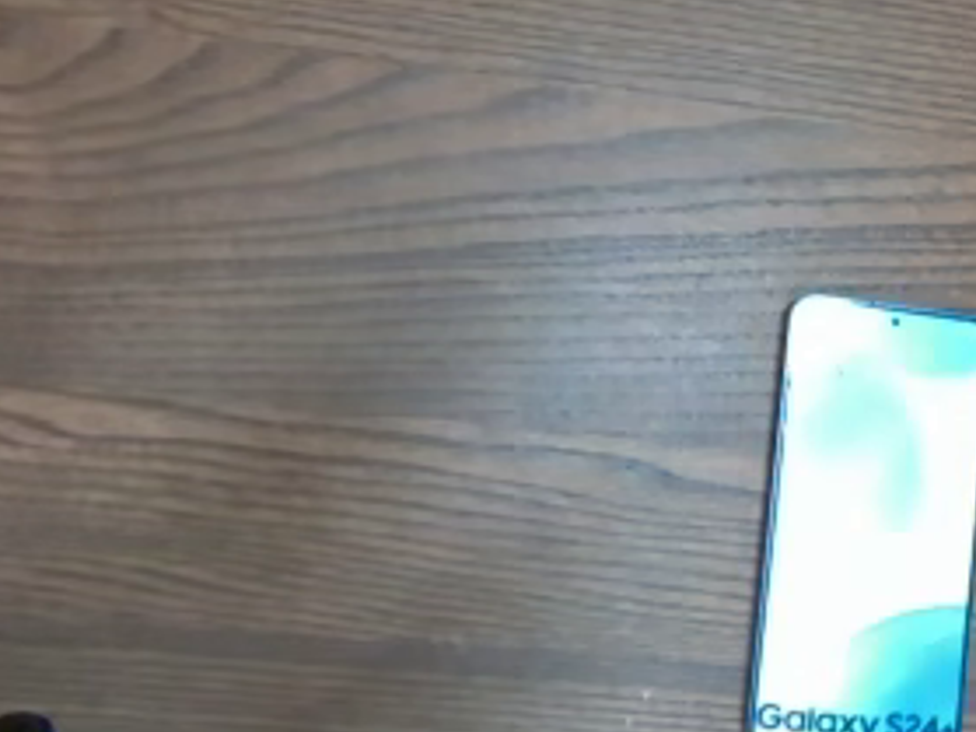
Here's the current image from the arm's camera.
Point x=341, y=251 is 0.0 cm above the table.
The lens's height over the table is 39.1 cm.
